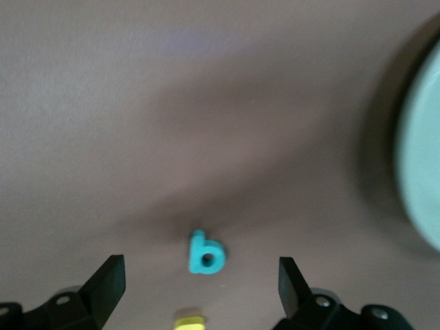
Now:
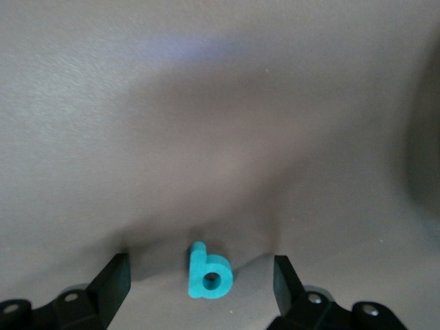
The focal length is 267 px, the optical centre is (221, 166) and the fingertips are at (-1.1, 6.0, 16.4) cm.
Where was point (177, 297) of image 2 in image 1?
[179, 271]
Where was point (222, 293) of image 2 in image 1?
[216, 269]
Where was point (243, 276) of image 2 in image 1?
[233, 257]
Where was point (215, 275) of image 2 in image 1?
[211, 255]
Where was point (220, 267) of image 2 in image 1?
[215, 249]
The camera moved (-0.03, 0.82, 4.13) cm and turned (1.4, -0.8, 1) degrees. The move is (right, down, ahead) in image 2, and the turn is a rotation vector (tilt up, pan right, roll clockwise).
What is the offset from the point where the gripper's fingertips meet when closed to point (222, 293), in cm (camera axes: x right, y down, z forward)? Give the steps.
Match in image 1: (216, 269)
Lens distortion: small
With the camera's turn undone = (216, 269) rotated by (-1.4, 0.8, -1) degrees = (222, 277)
Disparity in y = 277 − 293 = -16 px
Pixels from centre = 277 − 166 = 111 px
Depth = (focal length × move down − pixels from centre × move ahead) / disparity = (267 × 0.82 − 111 × 4.13) / (-16) = (218.94 − 458.43) / (-16) = -239.49 / (-16) = 15.0 cm
Right of the camera = (x − centre x) × depth / focal length = (222 − 221) × 15.0 / 267 = 0.1 cm
Down from the camera = (y − centre y) × depth / focal length = (293 − 166) × 15.0 / 267 = 7.1 cm
From the fingertips = (right, down, depth) − fingertips = (0.1, 7.1, 15.0) − (-1.1, 6.0, 16.4) = (1.2, 1.1, -1.4) cm
Is that point where the fingertips would close? maybe
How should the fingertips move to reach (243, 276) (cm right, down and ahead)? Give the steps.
Match in image 1: (233, 257)
Lens distortion: small
With the camera's turn undone = (233, 257) rotated by (-1.4, 0.8, -1) degrees = (239, 264)
Disparity in y = 264 − 276 = -12 px
Pixels from centre = 264 − 166 = 98 px
Depth = (focal length × move down − pixels from centre × move ahead) / disparity = (267 × 0.82 − 98 × 4.13) / (-12) = (218.94 − 404.74) / (-12) = -185.8 / (-12) = 15.5 cm
Right of the camera = (x − centre x) × depth / focal length = (243 − 221) × 15.5 / 267 = 1.3 cm
Down from the camera = (y − centre y) × depth / focal length = (276 − 166) × 15.5 / 267 = 6.4 cm
From the fingertips = (right, down, depth) − fingertips = (1.3, 6.4, 15.5) − (-1.1, 6.0, 16.4) = (2.4, 0.4, -0.9) cm
Is that point where the fingertips would close? maybe
